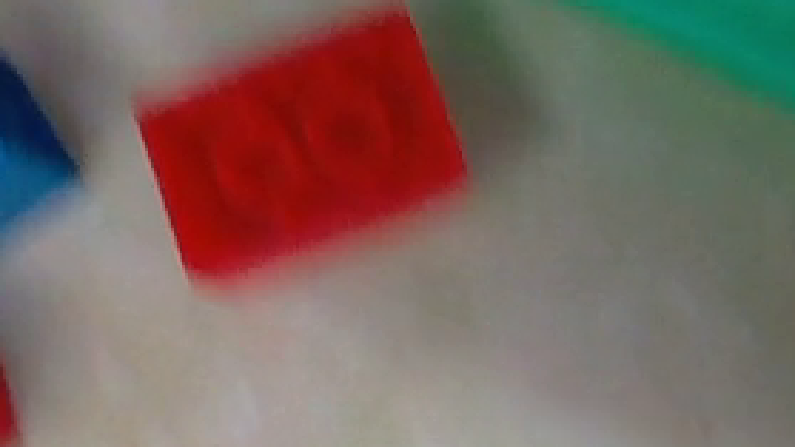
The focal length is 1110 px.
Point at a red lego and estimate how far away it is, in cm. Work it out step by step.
Position in the image: (320, 140)
Edge pixels: (162, 199), (438, 91)
Span in the image = √((438 − 162)² + (199 − 91)²) = 296 px
Actual span ≈ 4.8 cm
Distance = focal length × actual span ÷ span in the image = 1110 × 4.8 ÷ 296 = 18.0 cm
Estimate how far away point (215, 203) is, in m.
0.180
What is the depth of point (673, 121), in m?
0.191
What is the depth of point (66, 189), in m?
0.206
